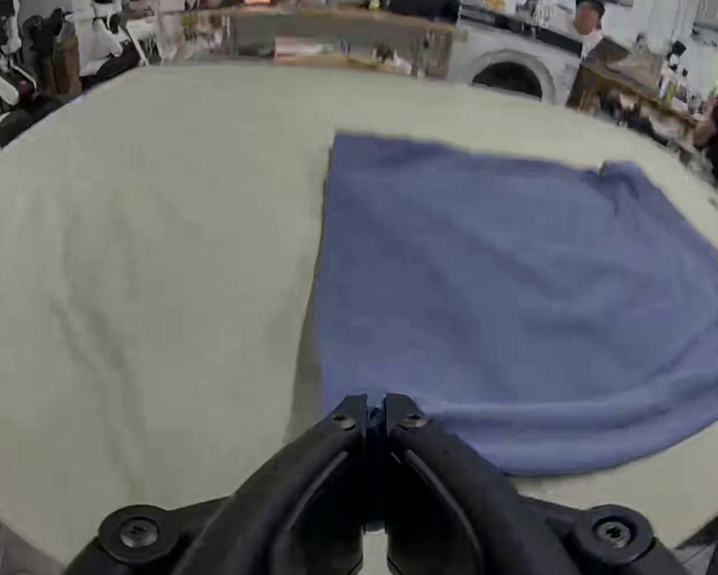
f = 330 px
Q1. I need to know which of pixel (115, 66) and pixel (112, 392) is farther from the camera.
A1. Pixel (115, 66).

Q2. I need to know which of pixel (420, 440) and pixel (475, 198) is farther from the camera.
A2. Pixel (475, 198).

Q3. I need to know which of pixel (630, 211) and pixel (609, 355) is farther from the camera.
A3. Pixel (630, 211).

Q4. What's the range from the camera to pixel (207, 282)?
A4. 9.4 in.

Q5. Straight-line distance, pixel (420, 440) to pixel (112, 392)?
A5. 7.8 in.

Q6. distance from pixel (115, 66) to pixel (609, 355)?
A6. 145.9 in.

